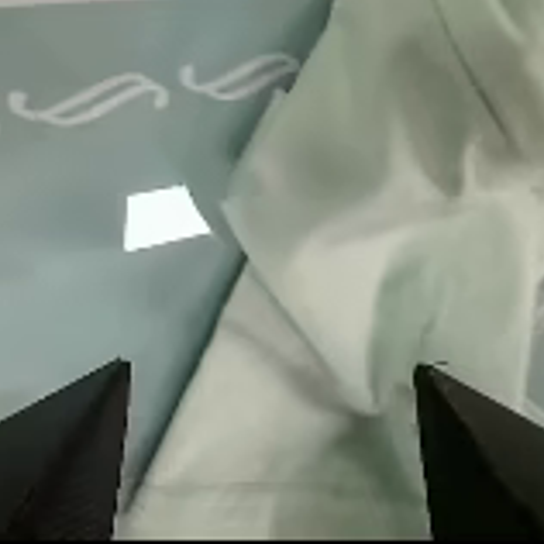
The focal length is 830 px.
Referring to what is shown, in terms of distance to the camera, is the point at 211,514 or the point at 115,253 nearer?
the point at 115,253

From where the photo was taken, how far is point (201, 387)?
228 mm

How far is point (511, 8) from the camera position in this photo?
0.217 m

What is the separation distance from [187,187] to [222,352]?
5.6cm

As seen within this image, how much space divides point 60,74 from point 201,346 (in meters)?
0.088

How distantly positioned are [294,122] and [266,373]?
3.17 inches

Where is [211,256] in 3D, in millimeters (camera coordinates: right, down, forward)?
(-15, -4, 203)

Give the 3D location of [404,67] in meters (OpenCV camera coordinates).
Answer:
(0.033, -0.051, 0.207)

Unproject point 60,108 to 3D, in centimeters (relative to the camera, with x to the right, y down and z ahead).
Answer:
(-4.1, -3.1, 15.9)

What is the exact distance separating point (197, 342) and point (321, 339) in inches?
1.71

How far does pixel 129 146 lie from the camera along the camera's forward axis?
6.78 inches

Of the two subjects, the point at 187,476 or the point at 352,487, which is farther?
the point at 352,487

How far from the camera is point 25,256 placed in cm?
17.2

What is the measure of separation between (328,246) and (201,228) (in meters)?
0.041

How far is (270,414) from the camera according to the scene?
0.834ft

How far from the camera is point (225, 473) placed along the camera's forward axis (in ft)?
0.843

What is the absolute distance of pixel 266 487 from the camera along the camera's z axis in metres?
0.276

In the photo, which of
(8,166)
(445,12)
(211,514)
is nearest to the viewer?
(8,166)

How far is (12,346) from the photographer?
0.598 feet

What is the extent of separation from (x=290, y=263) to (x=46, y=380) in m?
0.068

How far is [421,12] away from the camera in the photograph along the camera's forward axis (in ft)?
0.657

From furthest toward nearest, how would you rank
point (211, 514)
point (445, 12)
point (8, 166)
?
point (211, 514), point (445, 12), point (8, 166)

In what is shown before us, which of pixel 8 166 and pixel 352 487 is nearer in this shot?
pixel 8 166
